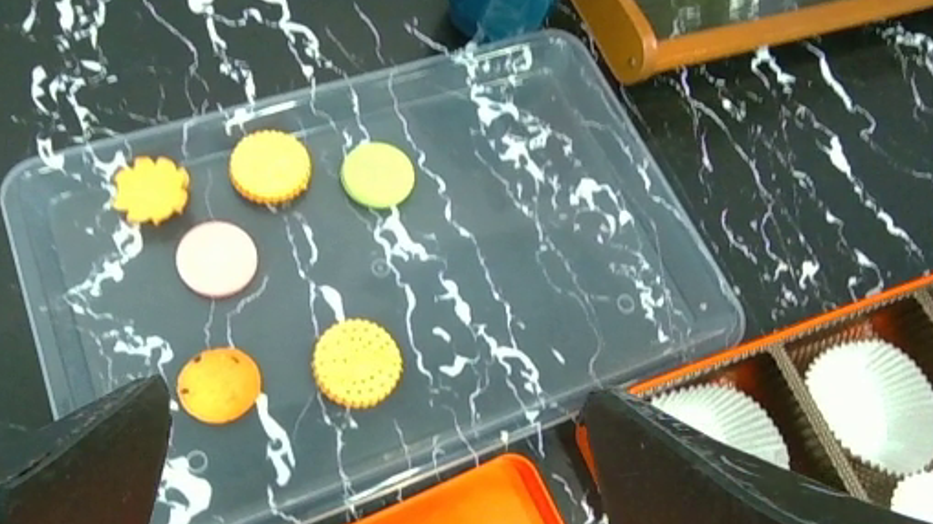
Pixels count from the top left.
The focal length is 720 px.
What's the range from the camera to the white paper liner at pixel (x=875, y=398) in cm?
39.1 centimeters.
Is the pink cookie at pixel (x=215, y=251) still farther away than 10 centimeters along the line the tool tip is pointing? Yes or no?
Yes.
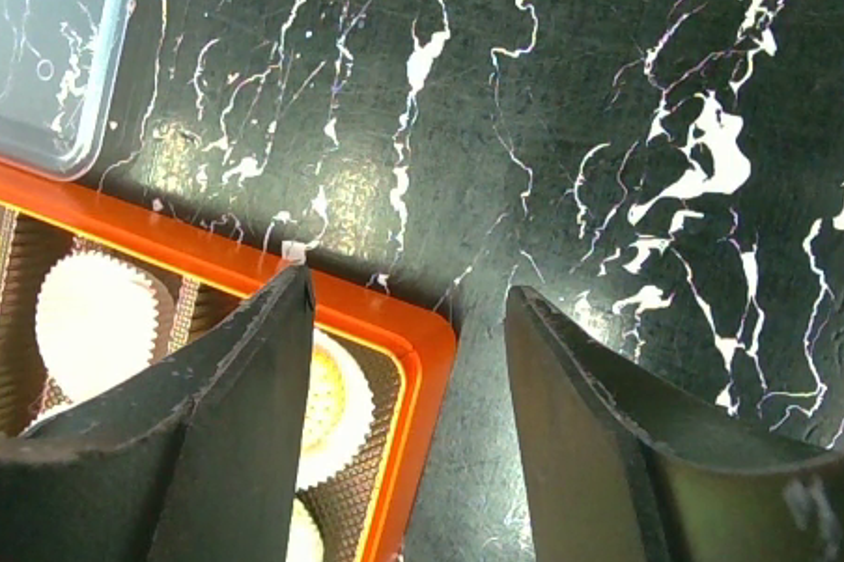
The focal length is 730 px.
What's the range from the camera to the white paper liner at pixel (x=105, y=312) in cm?
33.7 centimeters.
